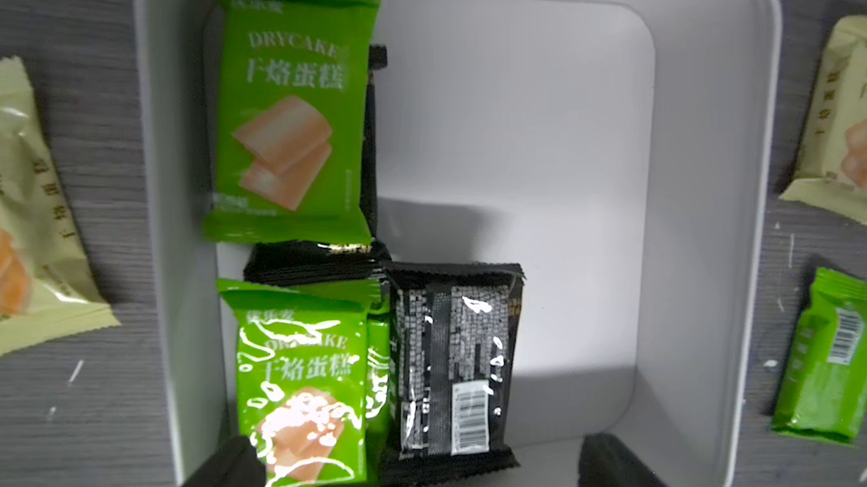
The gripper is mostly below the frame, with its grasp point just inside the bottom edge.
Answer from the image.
Determine whether the black cookie packet at (455, 304) is positioned to the right of the gripper in the frame. (Y/N)
Answer:
Y
Aligning with the storage box at (576, 85). Lateral correction? Vertical correction? No need to be exact.
Answer:
right: 7 centimetres / up: 5 centimetres
How much approach distance remains between the fingertips and the storage box at (576, 85)? No need to be exact.
Answer:
12 centimetres
Compute the depth of the black cookie packet at (455, 304) in camera coordinates. No need to be exact.
Answer:
15 centimetres
What is the forward (approach-axis) distance from the jaw tips to the green packet at (845, 325)? No need to be exact.
Answer:
10 centimetres
Is the green packet at (845, 325) on the gripper's right or left side?
Answer:
right
